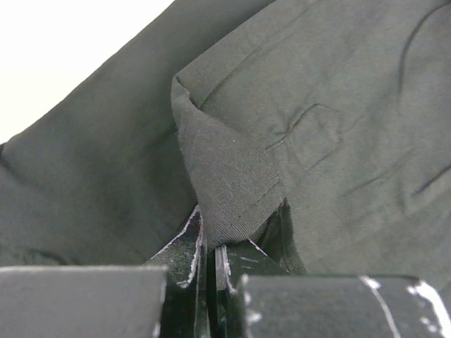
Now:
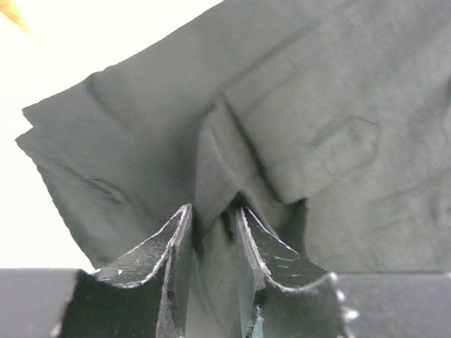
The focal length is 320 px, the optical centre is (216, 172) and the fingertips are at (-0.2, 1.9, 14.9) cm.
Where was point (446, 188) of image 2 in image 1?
[408, 173]
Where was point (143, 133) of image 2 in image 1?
[68, 195]
